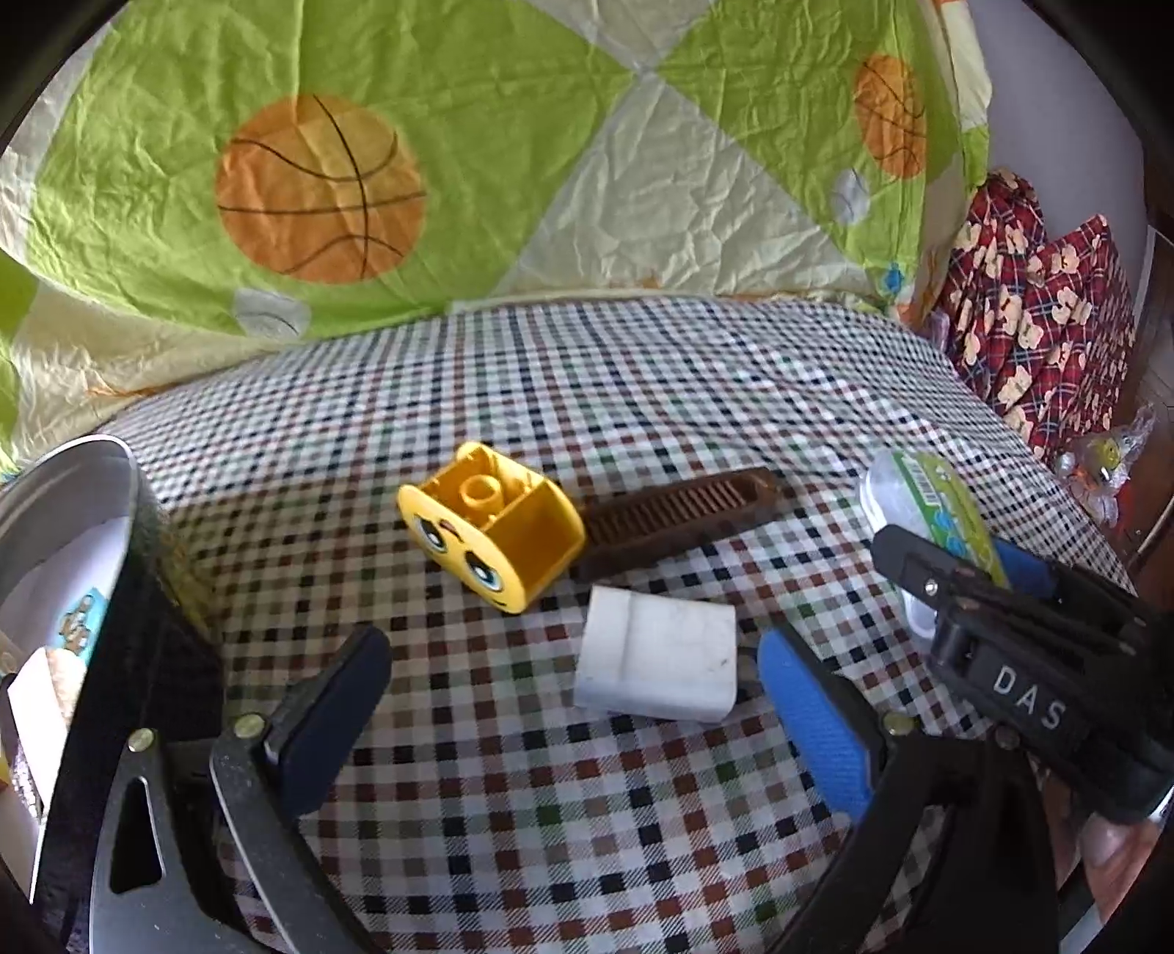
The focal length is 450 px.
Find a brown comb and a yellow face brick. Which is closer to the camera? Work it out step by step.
Brown comb: pixel (680, 519), depth: about 17.6 cm
Yellow face brick: pixel (491, 537), depth: about 12.9 cm
Comparison: 12.9 < 17.6
Closer to the camera: yellow face brick
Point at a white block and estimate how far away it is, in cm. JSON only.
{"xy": [656, 663], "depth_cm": 12.2}
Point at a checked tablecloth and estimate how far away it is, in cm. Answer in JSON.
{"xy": [662, 381], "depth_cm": 27.6}
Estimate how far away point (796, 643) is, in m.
0.094
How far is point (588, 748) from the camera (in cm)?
12.2
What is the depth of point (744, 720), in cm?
12.7
